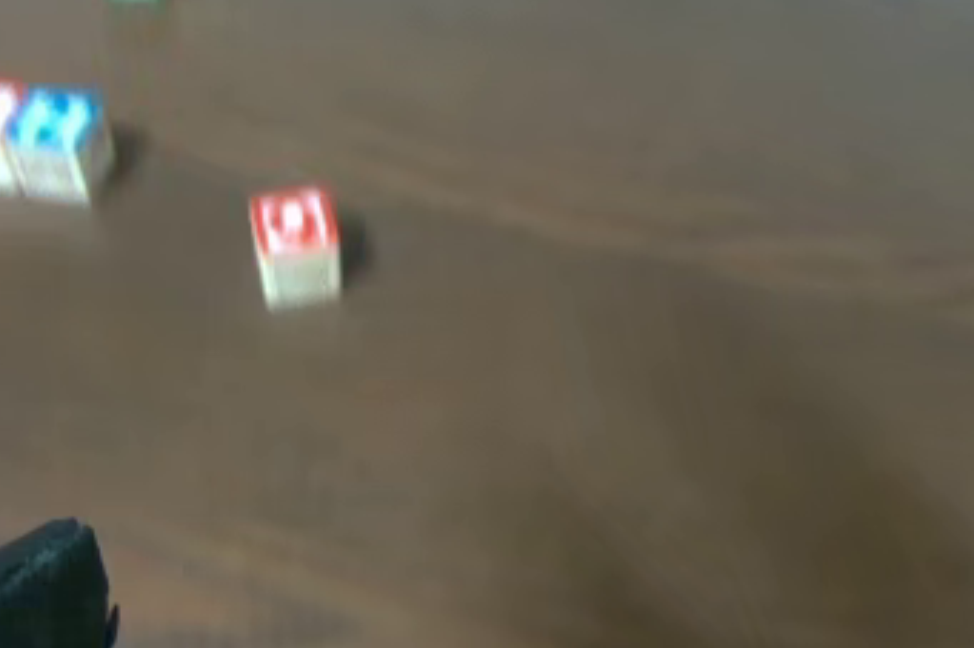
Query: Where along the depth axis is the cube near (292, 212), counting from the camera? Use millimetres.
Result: Maybe 357 millimetres.
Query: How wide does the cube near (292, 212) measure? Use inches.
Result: Around 1.2 inches, I'd say.
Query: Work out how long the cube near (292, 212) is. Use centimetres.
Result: 4.6 centimetres end to end.
